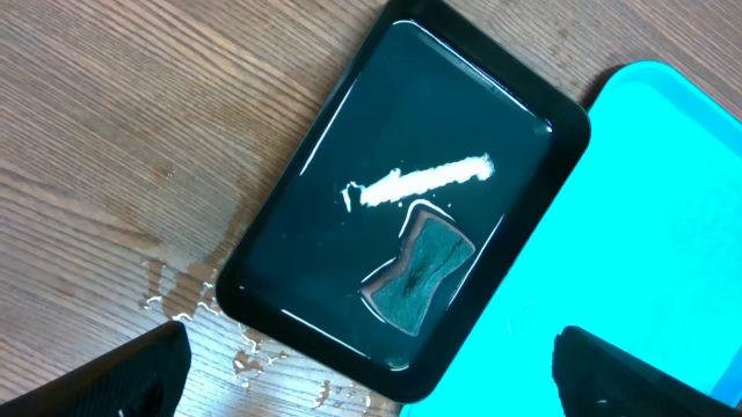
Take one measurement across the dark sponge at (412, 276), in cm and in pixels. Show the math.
Real span ~ 10.0 cm
Opposite edges: (382, 320), (450, 224)
Span in the image = sqrt((450 - 382)**2 + (320 - 224)**2) = 118 px
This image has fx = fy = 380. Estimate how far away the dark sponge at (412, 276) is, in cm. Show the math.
Depth = focal length * real span / span in the image = 380 * 10.0 / 118 = 32.2 cm
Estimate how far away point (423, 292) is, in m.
0.32
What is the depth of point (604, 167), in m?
0.34
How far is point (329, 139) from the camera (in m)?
0.30
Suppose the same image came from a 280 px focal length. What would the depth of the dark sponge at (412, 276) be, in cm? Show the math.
Depth = focal length * real span / span in the image = 280 * 10.0 / 118 = 23.7 cm
